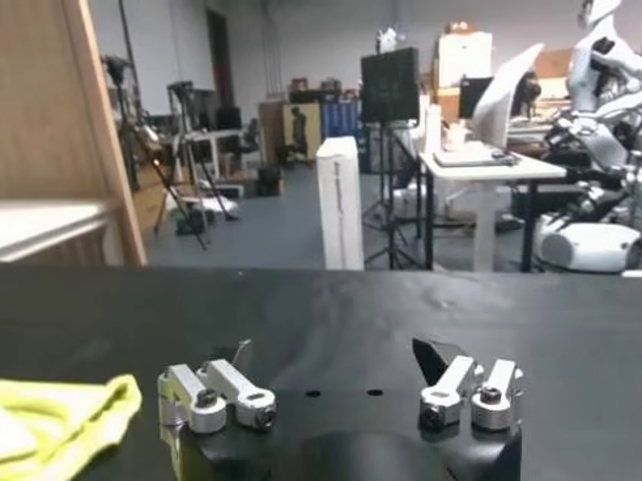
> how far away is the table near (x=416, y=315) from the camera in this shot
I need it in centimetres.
47.2
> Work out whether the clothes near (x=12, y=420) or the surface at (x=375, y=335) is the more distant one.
surface at (x=375, y=335)
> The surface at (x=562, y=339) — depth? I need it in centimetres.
41.0
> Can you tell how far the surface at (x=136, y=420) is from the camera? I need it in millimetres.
333
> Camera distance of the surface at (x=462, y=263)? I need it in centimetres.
273.0
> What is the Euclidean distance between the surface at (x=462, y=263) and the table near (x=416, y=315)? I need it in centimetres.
239.2
